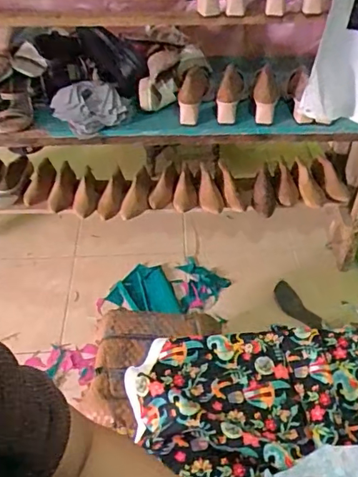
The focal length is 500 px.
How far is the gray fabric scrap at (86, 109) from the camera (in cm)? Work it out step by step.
Endpoints: (53, 116), (115, 88)
Actual size ≈ 18.0 cm
Size in pixels = √((115 - 53)² + (116 - 88)²) = 68 px
Distance = focal length × actual size / size in pixels = 500 × 18.0 / 68 = 132.4 cm
